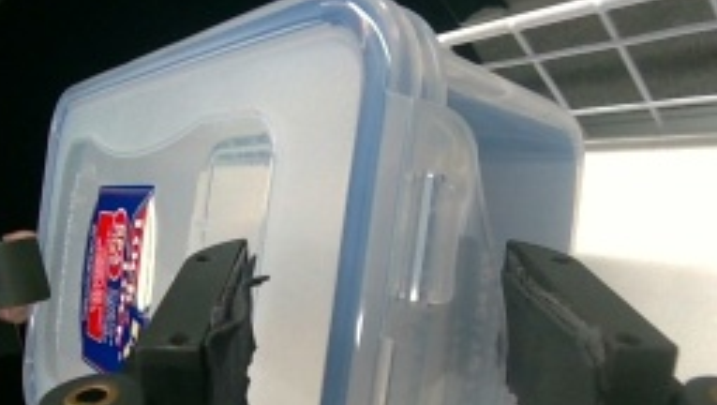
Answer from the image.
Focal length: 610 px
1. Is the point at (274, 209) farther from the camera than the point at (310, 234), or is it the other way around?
the point at (274, 209)
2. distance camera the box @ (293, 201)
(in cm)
12.6 cm
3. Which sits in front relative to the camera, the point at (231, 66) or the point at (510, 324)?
the point at (510, 324)
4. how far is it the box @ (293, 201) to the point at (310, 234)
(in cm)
1.4 cm
